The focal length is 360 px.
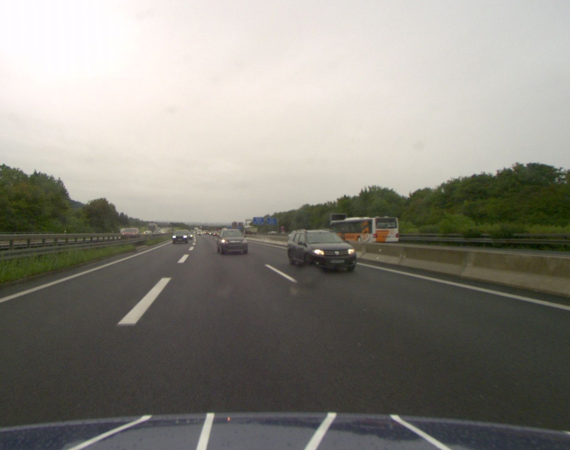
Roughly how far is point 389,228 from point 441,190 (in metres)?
56.0

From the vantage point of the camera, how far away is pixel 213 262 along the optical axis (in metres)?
18.2

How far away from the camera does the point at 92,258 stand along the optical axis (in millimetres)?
17810

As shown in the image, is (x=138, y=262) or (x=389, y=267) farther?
(x=138, y=262)

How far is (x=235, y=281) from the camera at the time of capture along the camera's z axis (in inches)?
454

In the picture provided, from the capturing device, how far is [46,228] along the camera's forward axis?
49329mm

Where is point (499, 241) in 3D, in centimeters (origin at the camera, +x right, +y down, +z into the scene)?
(1611, 135, 3254)

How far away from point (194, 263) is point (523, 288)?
13.0m

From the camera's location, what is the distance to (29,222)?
48.6m

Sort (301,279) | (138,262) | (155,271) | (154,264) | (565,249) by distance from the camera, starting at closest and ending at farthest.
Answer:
(301,279)
(155,271)
(154,264)
(138,262)
(565,249)

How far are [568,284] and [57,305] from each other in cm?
1115

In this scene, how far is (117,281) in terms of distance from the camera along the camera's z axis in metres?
11.2

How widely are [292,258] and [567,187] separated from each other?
188 feet

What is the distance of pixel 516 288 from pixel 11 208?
55.8 metres

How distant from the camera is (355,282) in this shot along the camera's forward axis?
37.5 ft

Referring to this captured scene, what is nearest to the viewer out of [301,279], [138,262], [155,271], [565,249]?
[301,279]

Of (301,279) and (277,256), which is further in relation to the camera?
(277,256)

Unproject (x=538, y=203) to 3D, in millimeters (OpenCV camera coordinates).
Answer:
(35100, -3009, 61106)

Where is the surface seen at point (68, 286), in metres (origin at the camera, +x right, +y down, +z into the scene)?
(-6.96, 1.95, 10.26)

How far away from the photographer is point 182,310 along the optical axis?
23.9ft

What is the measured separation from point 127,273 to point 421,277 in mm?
10517

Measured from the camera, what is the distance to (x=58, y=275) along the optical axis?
12980 millimetres
